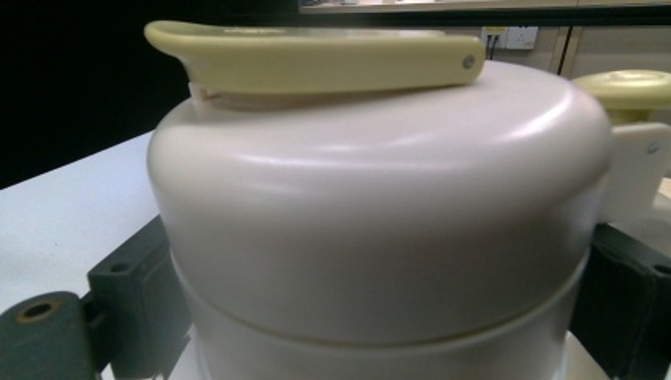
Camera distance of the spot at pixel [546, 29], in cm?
112.4 cm.
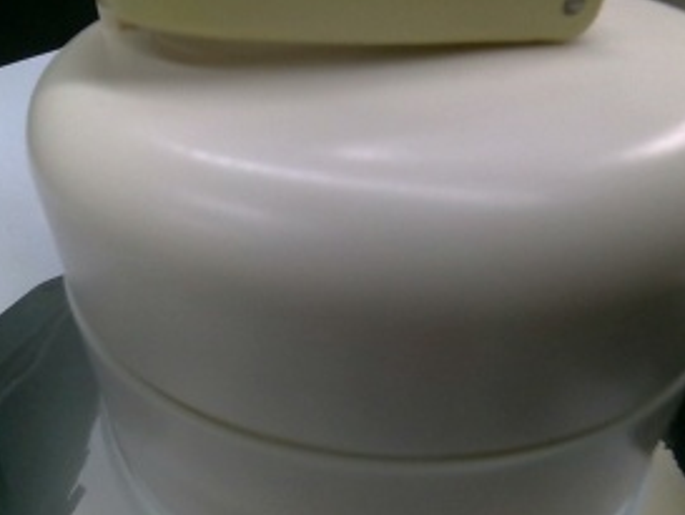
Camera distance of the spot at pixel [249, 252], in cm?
4.9 cm.
